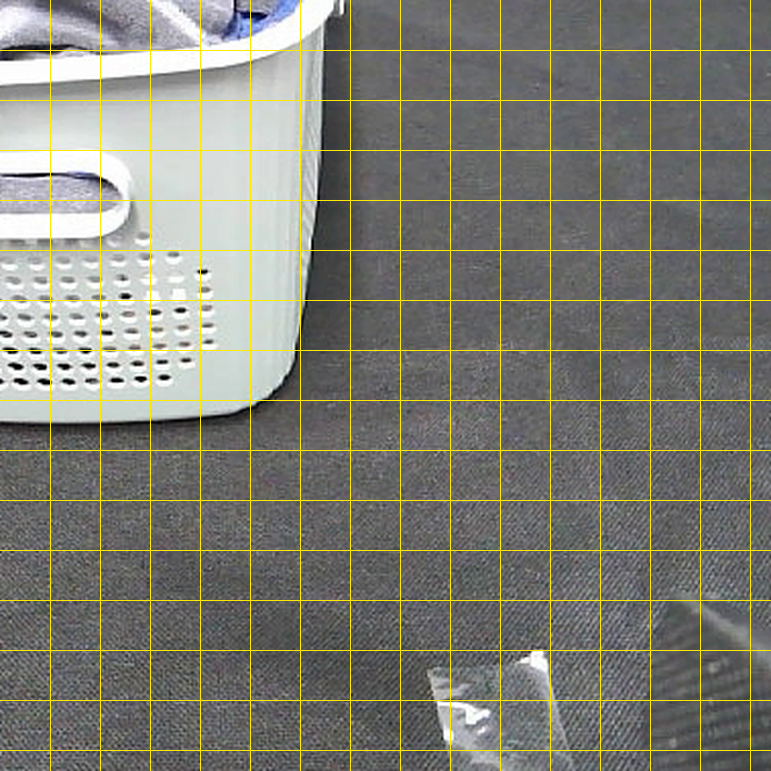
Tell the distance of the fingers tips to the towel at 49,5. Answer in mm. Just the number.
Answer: 406
